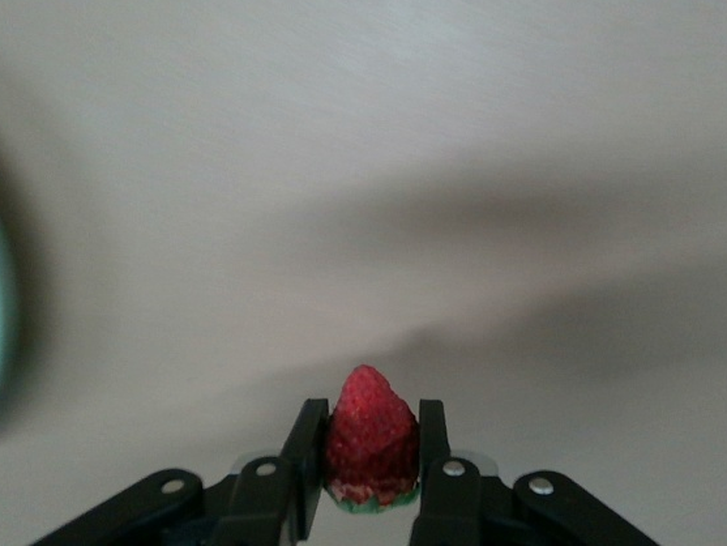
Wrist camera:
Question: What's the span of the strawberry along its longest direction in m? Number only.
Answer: 0.04

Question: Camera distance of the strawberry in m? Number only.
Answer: 0.13

